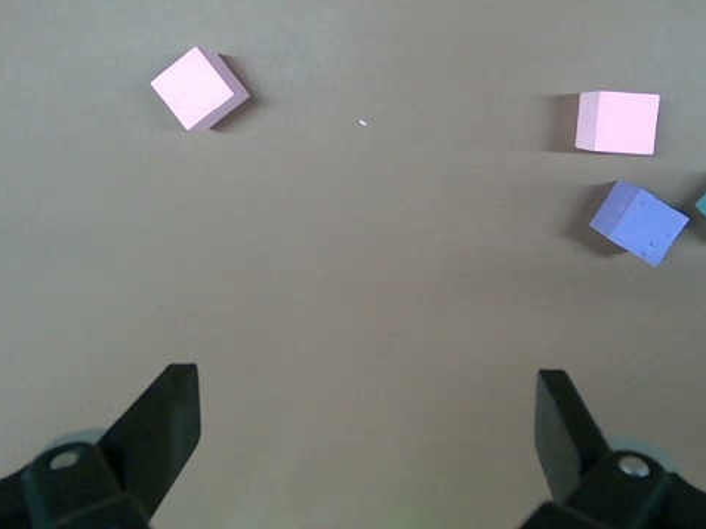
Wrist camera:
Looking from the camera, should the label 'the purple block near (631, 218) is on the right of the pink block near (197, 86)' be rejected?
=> no
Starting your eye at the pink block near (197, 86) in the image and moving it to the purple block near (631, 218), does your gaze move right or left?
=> right
